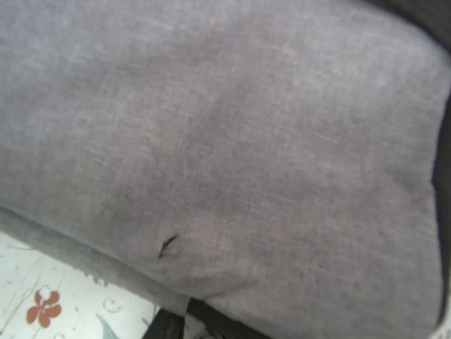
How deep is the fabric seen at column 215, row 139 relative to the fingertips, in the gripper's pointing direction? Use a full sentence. The gripper's remaining advance to be level with the fabric seen at column 215, row 139 is 0.008 m.
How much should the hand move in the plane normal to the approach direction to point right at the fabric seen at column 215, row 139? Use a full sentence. The sideways and vertical offset from the gripper's axis to the fabric seen at column 215, row 139 is 0.002 m to the left and 0.068 m up.
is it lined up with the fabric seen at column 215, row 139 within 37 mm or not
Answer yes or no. No
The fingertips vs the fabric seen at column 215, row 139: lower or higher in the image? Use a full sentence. The fingertips are lower in the image.
